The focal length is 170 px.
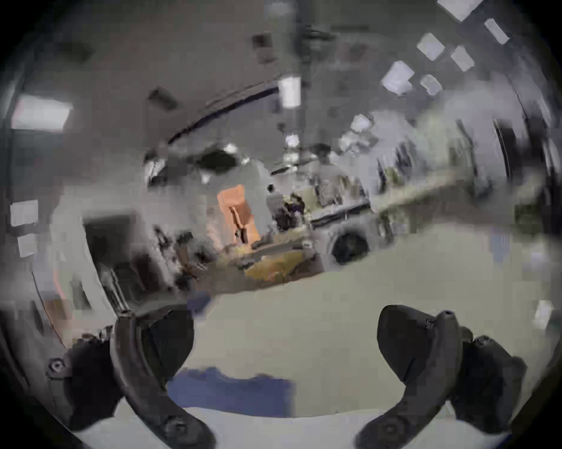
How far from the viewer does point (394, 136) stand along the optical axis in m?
5.041

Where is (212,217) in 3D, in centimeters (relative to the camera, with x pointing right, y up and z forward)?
(-264.8, 27.4, 629.1)

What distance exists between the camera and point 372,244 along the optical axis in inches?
55.63

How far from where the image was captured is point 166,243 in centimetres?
316.6

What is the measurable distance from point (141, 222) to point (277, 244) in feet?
14.822

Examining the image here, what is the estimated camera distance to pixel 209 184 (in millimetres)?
6372

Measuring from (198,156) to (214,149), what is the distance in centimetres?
59.9

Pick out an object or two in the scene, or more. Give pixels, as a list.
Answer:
- blue cloth (229,391)

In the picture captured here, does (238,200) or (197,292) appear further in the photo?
(238,200)

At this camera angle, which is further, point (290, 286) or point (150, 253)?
point (150, 253)

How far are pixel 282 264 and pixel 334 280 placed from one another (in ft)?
3.274

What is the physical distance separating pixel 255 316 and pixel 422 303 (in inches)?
28.65

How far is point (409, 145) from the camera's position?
4.943m

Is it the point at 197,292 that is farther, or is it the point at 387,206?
the point at 197,292

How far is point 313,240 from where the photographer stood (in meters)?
1.438

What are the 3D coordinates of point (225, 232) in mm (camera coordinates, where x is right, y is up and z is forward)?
(-2192, -314, 6535)

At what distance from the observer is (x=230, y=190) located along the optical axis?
251.73 inches

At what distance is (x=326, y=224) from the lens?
55.40 inches
